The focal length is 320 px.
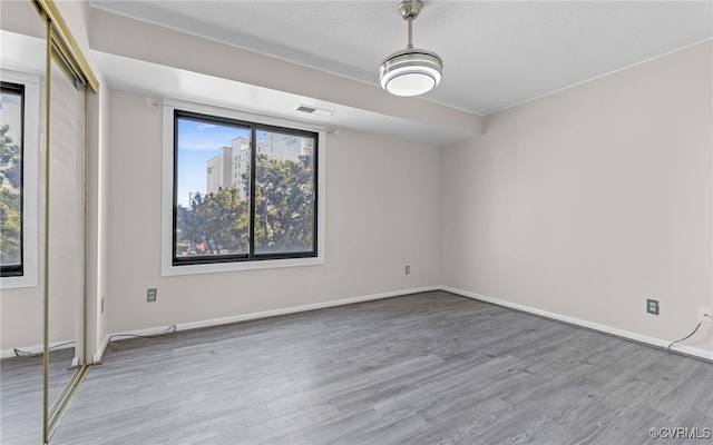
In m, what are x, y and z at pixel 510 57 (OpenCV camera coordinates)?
(1.44, -1.54, 3.00)

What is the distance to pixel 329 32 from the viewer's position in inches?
104

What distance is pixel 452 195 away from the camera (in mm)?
5043

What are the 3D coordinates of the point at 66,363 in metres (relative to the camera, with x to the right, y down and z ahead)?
(-1.86, 0.90, 2.07)

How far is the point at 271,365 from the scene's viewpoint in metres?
2.49

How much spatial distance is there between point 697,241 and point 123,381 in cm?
462

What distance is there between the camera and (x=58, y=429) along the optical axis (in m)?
1.70

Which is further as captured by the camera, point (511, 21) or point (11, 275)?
point (511, 21)

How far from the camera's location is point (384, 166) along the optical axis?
4641 mm

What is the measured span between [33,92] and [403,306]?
3.83 meters

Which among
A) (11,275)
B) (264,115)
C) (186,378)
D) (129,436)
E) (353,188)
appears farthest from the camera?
(353,188)

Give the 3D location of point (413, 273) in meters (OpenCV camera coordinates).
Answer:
(0.88, 0.78, 4.95)

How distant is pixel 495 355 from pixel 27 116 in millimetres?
3351

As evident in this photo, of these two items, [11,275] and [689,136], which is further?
[689,136]

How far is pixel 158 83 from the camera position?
283 centimetres

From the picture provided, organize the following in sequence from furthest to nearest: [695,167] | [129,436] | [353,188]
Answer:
[353,188], [695,167], [129,436]

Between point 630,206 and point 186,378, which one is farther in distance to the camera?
point 630,206

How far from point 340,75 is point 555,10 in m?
1.91

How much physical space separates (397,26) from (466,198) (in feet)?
9.54

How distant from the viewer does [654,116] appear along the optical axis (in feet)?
9.80

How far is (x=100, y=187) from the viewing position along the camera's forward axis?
2584 mm

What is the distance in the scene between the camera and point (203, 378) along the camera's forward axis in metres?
2.27

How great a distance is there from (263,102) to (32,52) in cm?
192
